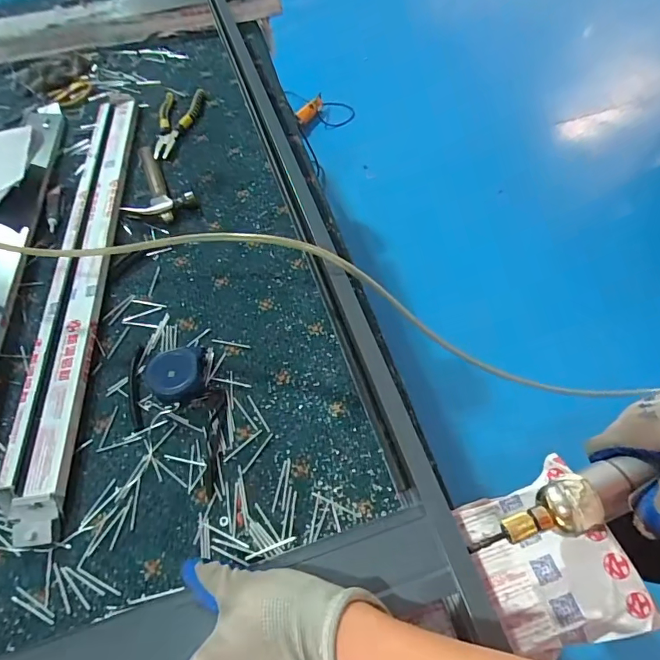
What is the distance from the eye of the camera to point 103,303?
0.607 meters

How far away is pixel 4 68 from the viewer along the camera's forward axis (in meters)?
0.897

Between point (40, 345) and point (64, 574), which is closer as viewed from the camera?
point (64, 574)

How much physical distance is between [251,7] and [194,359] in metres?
0.829

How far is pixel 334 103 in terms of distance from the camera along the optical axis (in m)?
2.117

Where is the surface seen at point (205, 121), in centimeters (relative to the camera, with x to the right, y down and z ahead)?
(-21.8, -36.6, 79.4)

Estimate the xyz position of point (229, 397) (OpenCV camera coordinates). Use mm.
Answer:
(-117, 79, 527)

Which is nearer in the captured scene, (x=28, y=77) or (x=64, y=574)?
(x=64, y=574)

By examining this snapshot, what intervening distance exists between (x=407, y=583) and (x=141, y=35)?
1.068 metres

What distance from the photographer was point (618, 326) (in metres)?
1.767

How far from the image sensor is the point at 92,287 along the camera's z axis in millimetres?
593

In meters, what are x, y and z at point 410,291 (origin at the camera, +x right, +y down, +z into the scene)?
(0.327, -0.156, 1.849)

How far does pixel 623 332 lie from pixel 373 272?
1005mm

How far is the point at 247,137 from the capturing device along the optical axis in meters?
0.783

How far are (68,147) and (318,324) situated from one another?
0.565 meters

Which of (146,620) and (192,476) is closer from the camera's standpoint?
(146,620)

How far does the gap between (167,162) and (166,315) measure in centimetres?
30.3

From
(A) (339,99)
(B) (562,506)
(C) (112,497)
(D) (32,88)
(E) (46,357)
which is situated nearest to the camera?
(B) (562,506)

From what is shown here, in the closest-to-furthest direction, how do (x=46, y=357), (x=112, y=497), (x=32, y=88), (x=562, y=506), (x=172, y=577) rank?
(x=562, y=506), (x=172, y=577), (x=112, y=497), (x=46, y=357), (x=32, y=88)

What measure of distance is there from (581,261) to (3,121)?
185.8cm

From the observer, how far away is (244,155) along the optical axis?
763mm

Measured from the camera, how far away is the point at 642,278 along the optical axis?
5.715ft

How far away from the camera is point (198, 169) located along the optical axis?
74.4 centimetres
